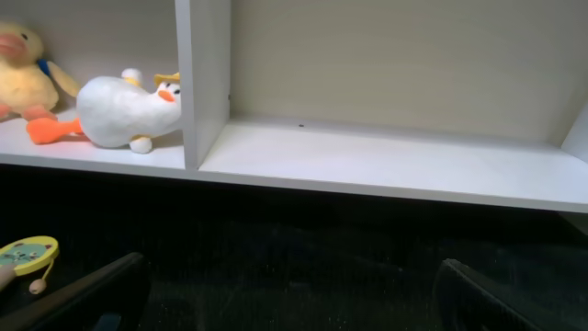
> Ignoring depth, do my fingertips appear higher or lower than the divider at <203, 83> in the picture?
In the picture, the fingertips appear lower than the divider at <203, 83>.
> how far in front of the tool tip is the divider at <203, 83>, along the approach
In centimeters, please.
22.4 centimeters in the pointing direction.
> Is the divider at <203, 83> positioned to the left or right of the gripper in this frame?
That's left.
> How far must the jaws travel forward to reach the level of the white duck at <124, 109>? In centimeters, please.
Close to 21.6 centimeters.
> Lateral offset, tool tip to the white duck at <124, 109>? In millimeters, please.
Roughly 173 millimeters left.
